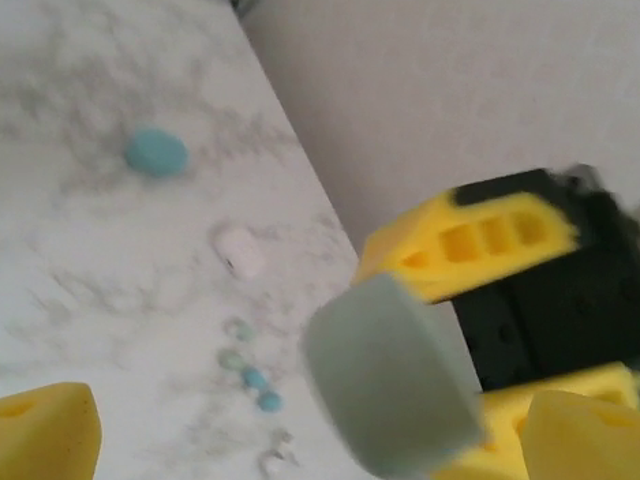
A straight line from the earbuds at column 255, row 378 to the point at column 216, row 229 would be 158mm long.
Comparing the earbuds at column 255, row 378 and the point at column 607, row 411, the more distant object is the earbuds at column 255, row 378.
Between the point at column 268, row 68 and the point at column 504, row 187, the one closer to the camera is the point at column 504, row 187.
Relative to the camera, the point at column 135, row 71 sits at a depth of 565mm.
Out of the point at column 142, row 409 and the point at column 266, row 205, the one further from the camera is the point at column 266, row 205.
